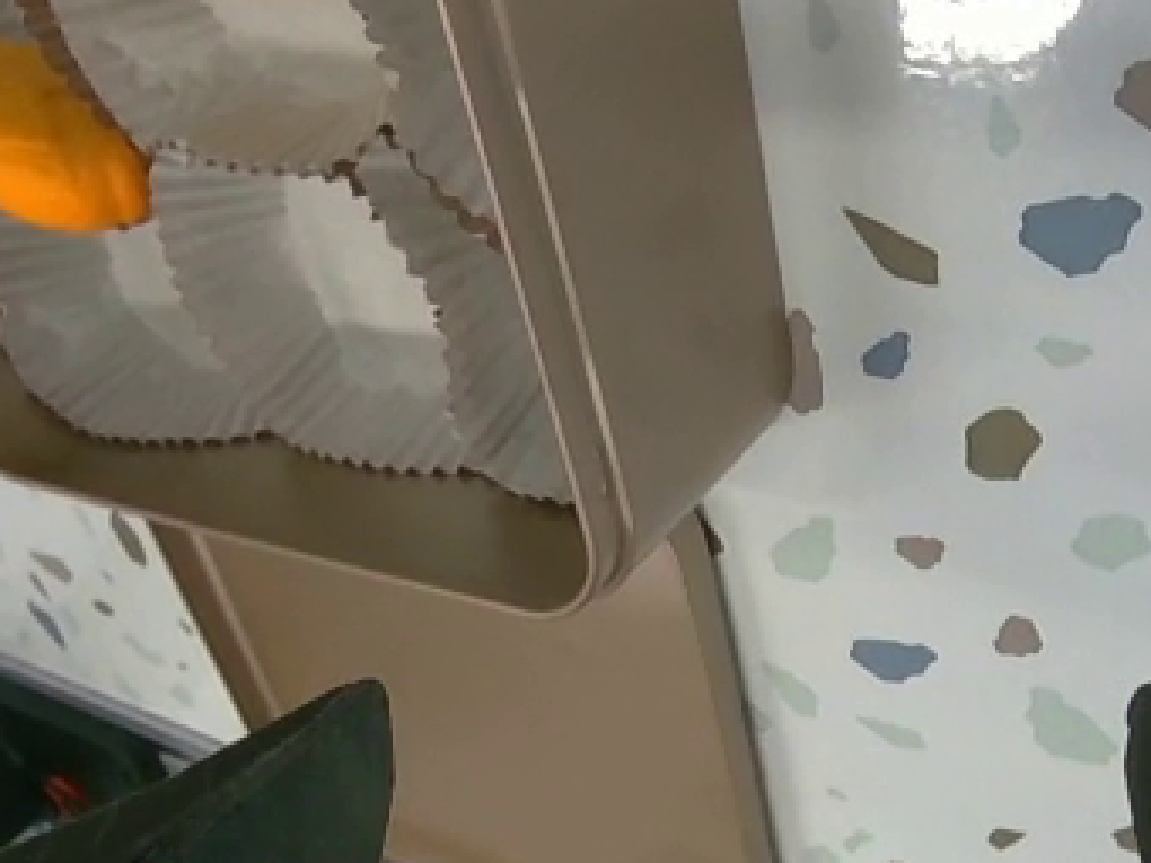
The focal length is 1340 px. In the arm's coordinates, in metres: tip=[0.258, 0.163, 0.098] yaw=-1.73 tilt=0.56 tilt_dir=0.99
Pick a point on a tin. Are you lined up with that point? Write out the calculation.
Tin: pixel (573, 130)
Where the gripper would land: (1043, 363)
Error right in the picture ≈ -0.051 m
Error up in the picture ≈ 0.044 m
Picture right, in the arm's axes = (cos(yaw), sin(yaw)) = (cos(-1.73), sin(-1.73)) = (-0.159, -0.987)
Picture up, in the arm's axes = (-sin(yaw), cos(yaw)) = (0.987, -0.159)
Move = error right × picture right + error up × picture up = -0.051 × (-0.159, -0.987) + 0.044 × (0.987, -0.159) = (0.052, 0.043) m
New position = tip + move = (0.258, 0.163) + (0.052, 0.043) = (0.310, 0.206) m
Length of the move = √(0.052² + 0.043²) = 0.067 m
Lined up (within 0.02 m)? 0.067 ≥ 0.02, so no
